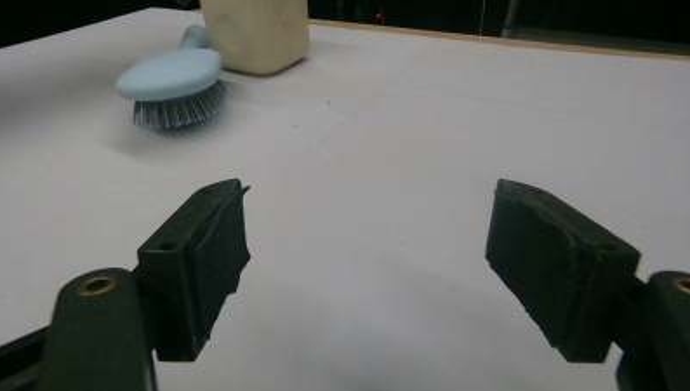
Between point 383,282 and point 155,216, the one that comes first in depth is point 383,282.
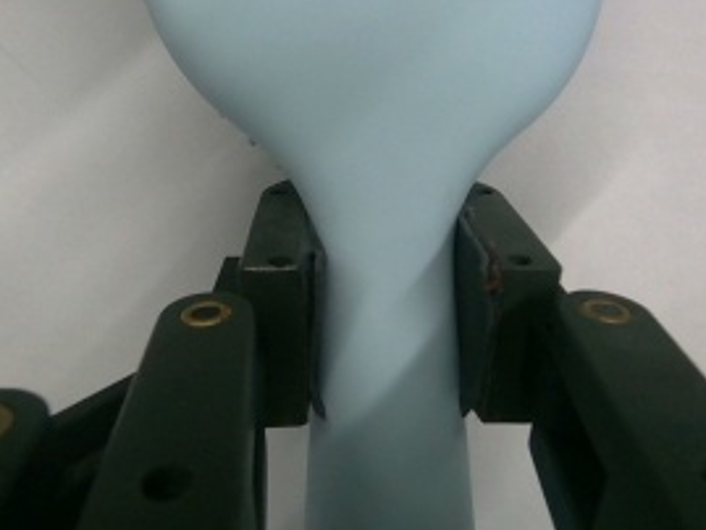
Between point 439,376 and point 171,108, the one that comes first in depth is point 439,376.
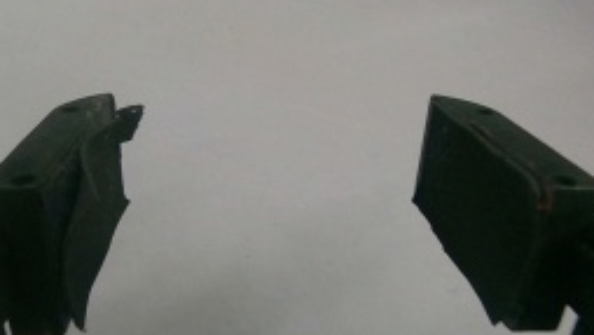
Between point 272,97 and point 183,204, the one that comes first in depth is point 183,204.
